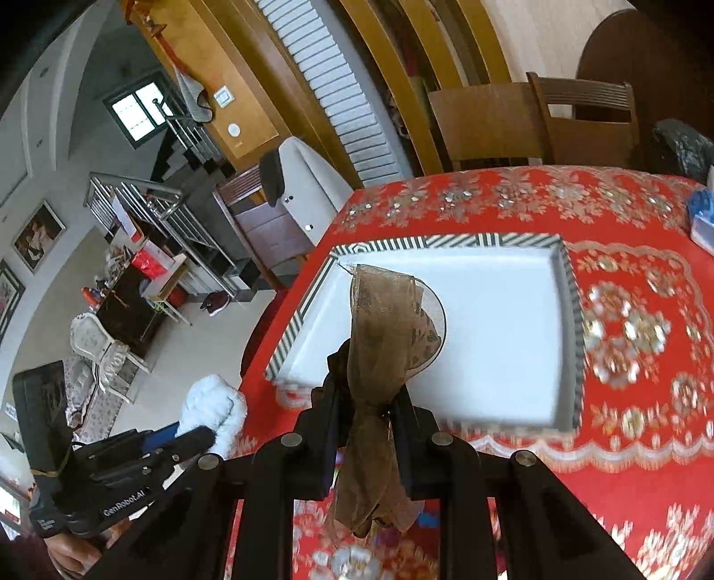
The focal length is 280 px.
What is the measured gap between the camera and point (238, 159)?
101.5cm

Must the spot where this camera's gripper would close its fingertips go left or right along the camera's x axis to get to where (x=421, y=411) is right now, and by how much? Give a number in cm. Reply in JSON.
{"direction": "right", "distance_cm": 2.0}

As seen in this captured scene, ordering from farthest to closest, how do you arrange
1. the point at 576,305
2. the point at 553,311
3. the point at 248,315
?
the point at 248,315
the point at 553,311
the point at 576,305

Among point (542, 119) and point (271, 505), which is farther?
point (542, 119)

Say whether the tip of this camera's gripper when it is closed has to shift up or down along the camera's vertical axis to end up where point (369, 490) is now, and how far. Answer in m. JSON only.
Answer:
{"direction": "down", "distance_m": 0.032}

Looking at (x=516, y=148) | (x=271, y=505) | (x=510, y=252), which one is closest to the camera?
(x=271, y=505)

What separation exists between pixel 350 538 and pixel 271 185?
0.917 metres

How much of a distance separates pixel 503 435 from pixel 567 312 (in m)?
0.143

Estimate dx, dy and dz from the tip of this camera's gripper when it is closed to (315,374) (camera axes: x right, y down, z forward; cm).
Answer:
(-5.5, 3.3, 19.9)

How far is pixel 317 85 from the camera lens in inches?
29.64

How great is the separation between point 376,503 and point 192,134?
392.4 cm

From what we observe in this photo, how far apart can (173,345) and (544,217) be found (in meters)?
2.871

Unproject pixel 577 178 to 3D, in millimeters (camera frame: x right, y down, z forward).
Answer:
(407, -260, 345)

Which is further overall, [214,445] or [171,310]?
[171,310]

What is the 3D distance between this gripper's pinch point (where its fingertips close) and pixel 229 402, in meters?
0.122

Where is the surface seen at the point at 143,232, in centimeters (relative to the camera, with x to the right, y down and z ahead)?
(-218.3, -85.3, 204.8)

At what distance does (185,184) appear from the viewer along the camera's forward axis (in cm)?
254.6

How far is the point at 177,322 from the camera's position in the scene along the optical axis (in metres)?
2.482

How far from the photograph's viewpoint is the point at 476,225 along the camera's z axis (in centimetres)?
37.5

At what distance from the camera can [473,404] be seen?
22.8 centimetres

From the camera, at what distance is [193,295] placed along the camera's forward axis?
2694mm

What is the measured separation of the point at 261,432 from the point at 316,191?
73.3 cm

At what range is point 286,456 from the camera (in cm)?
6.9

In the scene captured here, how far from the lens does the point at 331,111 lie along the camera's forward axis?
84.0cm

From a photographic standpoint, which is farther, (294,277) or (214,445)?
(294,277)

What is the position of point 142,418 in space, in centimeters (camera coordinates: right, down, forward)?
(-196.8, 92.3, 178.4)

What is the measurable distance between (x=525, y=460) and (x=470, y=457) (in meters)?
0.018
